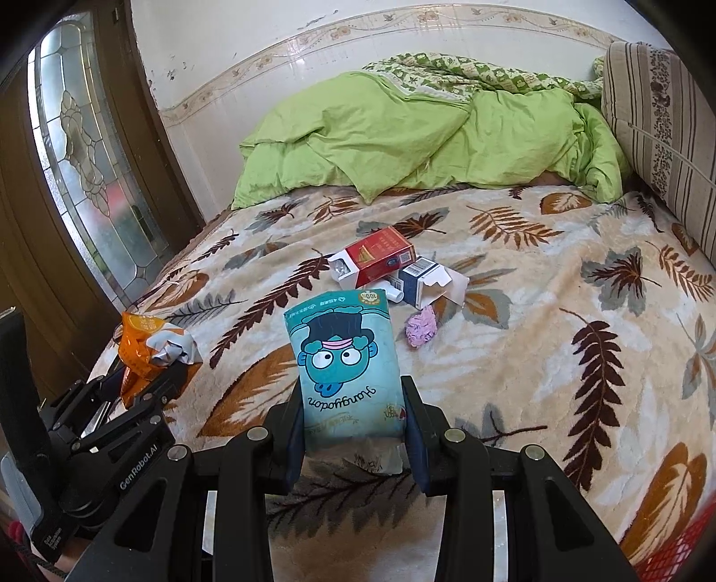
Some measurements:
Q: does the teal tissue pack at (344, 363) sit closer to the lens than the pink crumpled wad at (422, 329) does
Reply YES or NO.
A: YES
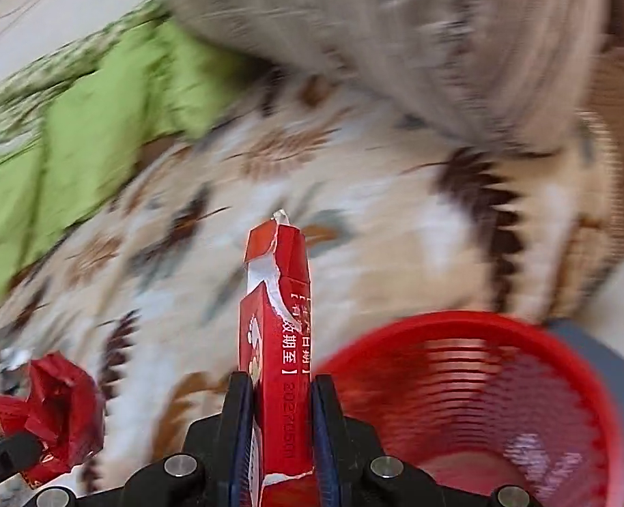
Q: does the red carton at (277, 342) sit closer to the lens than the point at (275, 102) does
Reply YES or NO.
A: YES
